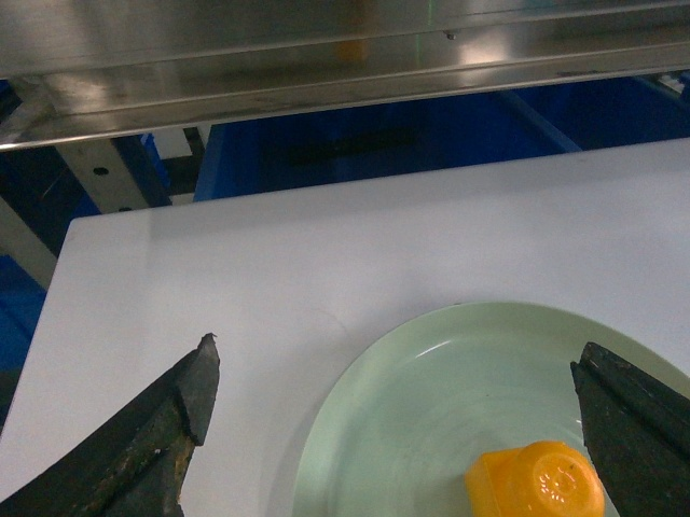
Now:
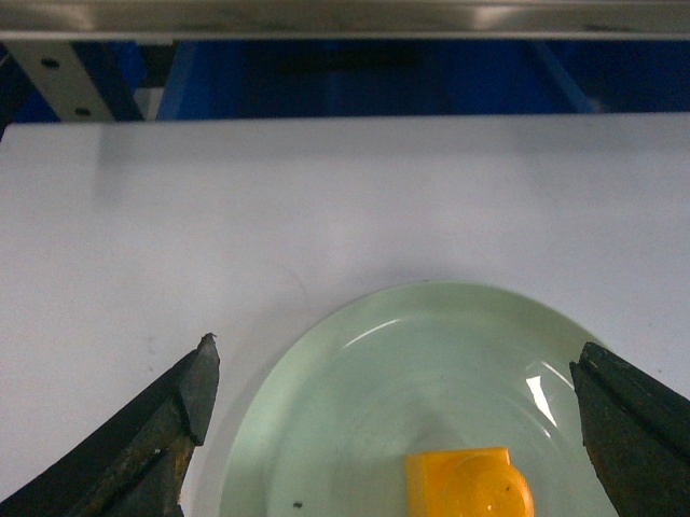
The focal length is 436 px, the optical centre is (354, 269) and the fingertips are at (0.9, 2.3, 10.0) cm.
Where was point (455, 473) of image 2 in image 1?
[517, 462]
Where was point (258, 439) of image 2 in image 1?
[317, 474]
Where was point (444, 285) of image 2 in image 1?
[476, 306]
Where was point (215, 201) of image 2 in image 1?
[252, 262]
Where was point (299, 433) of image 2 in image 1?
[357, 464]
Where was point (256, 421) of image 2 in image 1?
[313, 456]
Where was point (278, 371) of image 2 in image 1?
[329, 404]
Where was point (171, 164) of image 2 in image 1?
[213, 234]
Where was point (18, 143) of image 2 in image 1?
[81, 233]
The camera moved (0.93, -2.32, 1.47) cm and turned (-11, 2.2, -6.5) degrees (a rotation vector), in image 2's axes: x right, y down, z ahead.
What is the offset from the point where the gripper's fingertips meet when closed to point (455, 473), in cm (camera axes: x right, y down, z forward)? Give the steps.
In image 1: (517, 462)
Lens distortion: small
With the camera's turn undone = (517, 462) rotated by (11, -2.2, 6.5) degrees = (472, 382)
Disparity in y = 382 - 473 = -91 px
Pixels from centre = 382 - 269 = 113 px
Depth = (focal length × move down - pixels from centre × move ahead) / disparity = (436 × (-2.32) - 113 × 1.47) / (-91) = (-1011.52 - 166.11) / (-91) = -1177.63 / (-91) = 12.9 cm
Right of the camera = (x - centre x) × depth / focal length = (455 - 354) × 12.9 / 436 = 3.0 cm
Down from the camera = (y - centre y) × depth / focal length = (473 - 269) × 12.9 / 436 = 6.0 cm
From the fingertips = (right, down, depth) - fingertips = (3.0, 6.0, 12.9) - (0.9, 2.3, 10.0) = (2.1, 3.7, 2.9) cm
If I closed now, would that point be between the fingertips? no
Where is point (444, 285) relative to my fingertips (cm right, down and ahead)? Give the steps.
In image 1: (476, 306)
Lens distortion: small
With the camera's turn undone = (476, 306) rotated by (11, -2.2, 6.5) degrees = (458, 235)
Disparity in y = 235 - 285 = -50 px
Pixels from centre = 235 - 269 = -34 px
Depth = (focal length × move down - pixels from centre × move ahead) / disparity = (436 × (-2.32) - (-34) × 1.47) / (-50) = (-1011.52 - (-49.98)) / (-50) = -961.54 / (-50) = 19.2 cm
Right of the camera = (x - centre x) × depth / focal length = (444 - 354) × 19.2 / 436 = 4.0 cm
Down from the camera = (y - centre y) × depth / focal length = (285 - 269) × 19.2 / 436 = 0.7 cm
From the fingertips = (right, down, depth) - fingertips = (4.0, 0.7, 19.2) - (0.9, 2.3, 10.0) = (3.1, -1.6, 9.2) cm
If I closed now, would that point be between the fingertips? no
